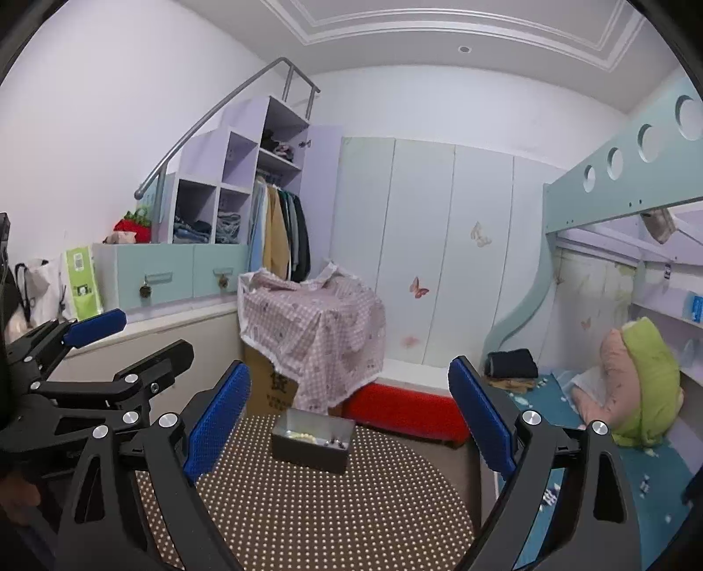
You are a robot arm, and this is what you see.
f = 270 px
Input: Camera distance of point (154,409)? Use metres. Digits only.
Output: 0.785
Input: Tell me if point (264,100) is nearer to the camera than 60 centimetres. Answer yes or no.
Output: No.
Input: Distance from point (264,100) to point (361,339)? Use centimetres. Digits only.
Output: 148.8
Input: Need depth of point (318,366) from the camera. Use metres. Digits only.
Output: 1.065
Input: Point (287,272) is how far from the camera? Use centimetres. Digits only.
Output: 155.7
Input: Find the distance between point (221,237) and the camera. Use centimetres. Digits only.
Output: 124.3
